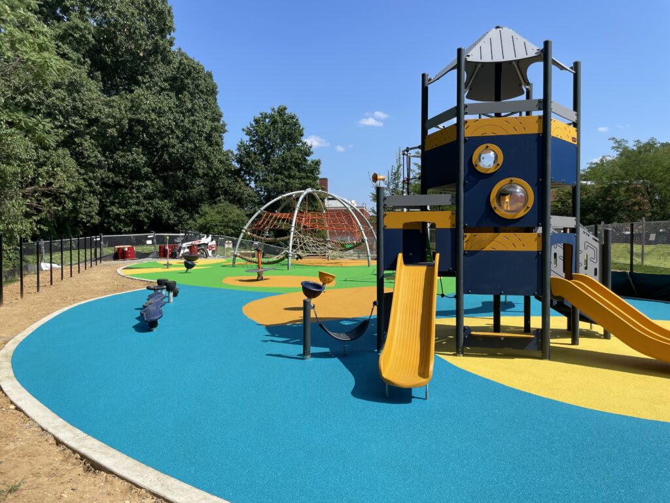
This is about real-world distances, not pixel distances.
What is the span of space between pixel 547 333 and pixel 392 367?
126 inches

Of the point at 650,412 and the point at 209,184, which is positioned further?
the point at 209,184

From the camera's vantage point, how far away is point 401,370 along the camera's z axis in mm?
5668

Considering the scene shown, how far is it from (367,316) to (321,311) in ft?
4.76

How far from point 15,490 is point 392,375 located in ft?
12.7

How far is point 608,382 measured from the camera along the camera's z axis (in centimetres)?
613

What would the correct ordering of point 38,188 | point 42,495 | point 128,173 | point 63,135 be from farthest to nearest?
point 128,173 > point 63,135 > point 38,188 > point 42,495

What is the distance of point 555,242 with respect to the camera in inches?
307

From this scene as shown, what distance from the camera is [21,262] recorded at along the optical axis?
13422 millimetres

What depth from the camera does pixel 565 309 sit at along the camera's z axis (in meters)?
9.02

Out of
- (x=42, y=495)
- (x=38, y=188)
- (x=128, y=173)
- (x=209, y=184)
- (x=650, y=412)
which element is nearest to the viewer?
(x=42, y=495)

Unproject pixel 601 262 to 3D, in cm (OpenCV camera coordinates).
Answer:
(545, 22, 891)

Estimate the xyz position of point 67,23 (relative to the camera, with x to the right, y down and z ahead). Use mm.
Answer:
(-20614, -17493, 33531)

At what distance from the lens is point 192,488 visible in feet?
11.3

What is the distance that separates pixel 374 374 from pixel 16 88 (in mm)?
20865

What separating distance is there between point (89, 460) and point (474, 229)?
7.15m

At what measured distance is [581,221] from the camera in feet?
124

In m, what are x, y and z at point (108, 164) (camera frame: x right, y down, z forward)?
(-18.56, -7.10, 35.69)

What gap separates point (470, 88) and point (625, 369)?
21.1 feet

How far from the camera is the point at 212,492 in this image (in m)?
3.44

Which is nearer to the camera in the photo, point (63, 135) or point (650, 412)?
point (650, 412)

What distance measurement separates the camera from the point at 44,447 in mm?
4320

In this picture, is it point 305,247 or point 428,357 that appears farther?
point 305,247
